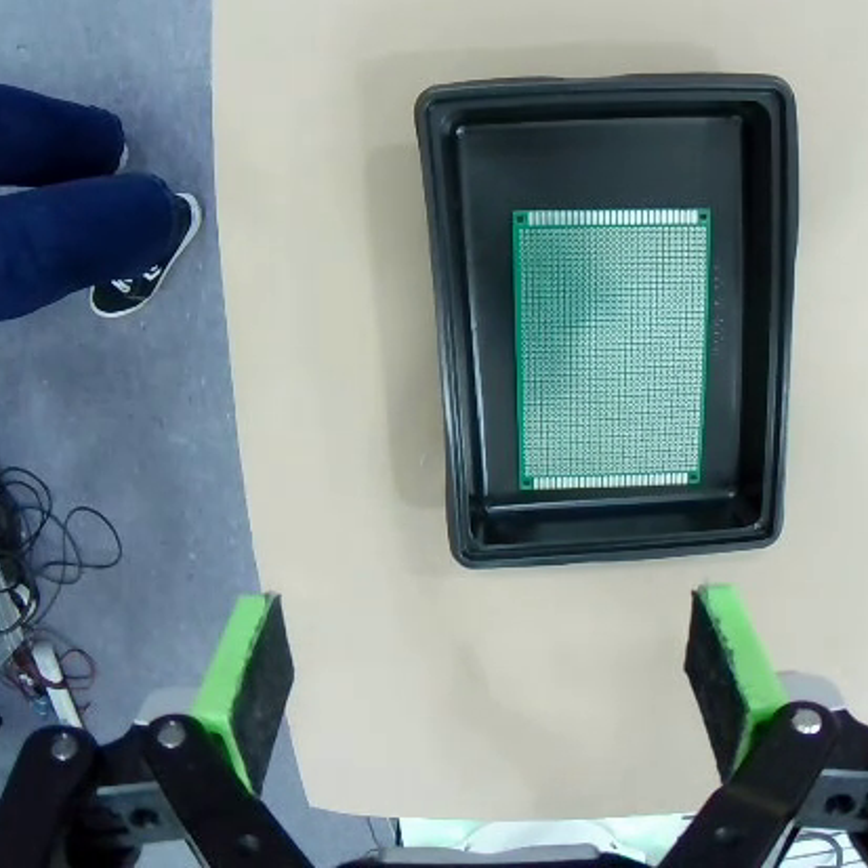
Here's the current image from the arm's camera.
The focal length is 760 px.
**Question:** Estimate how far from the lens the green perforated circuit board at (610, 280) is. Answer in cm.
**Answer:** I'd estimate 30.1 centimeters.

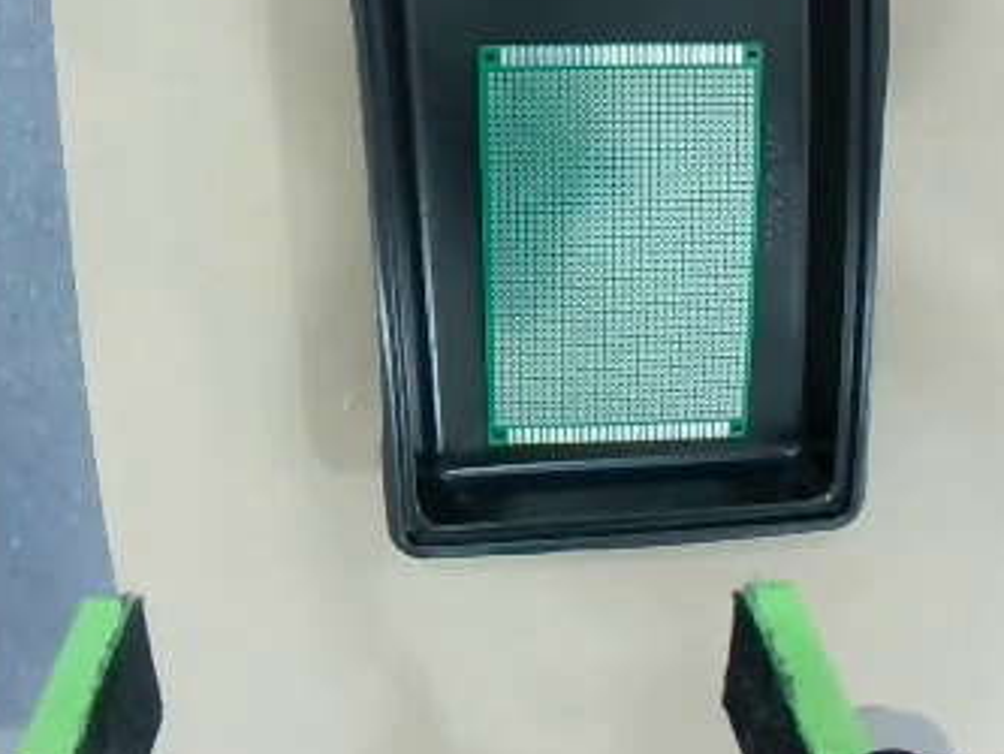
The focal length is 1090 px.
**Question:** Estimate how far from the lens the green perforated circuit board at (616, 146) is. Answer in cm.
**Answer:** I'd estimate 30.1 centimeters.

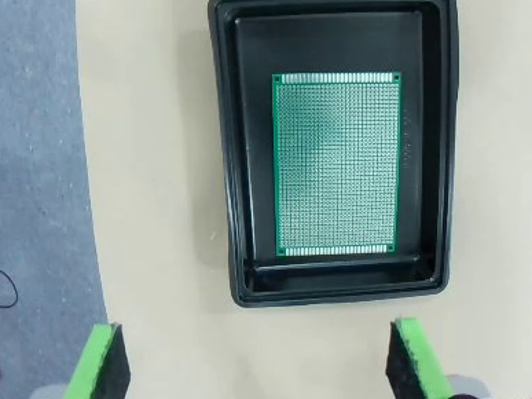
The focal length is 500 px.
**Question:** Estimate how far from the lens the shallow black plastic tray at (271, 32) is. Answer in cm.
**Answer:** I'd estimate 28.7 centimeters.

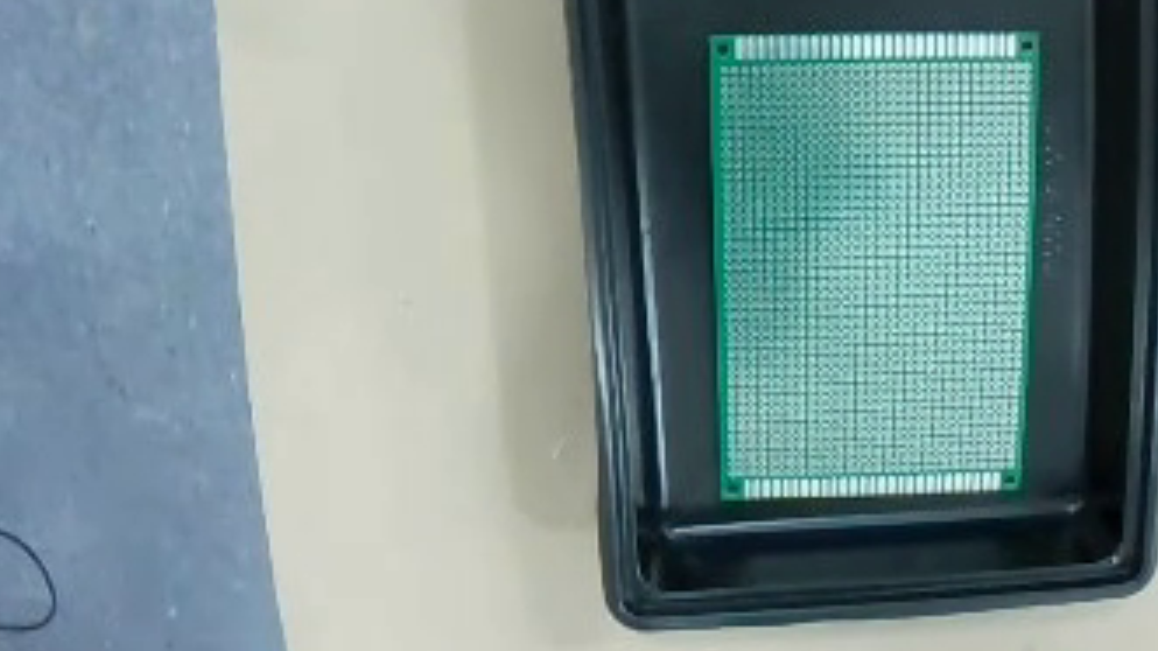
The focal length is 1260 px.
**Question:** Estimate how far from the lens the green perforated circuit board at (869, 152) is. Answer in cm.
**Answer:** I'd estimate 30.1 centimeters.

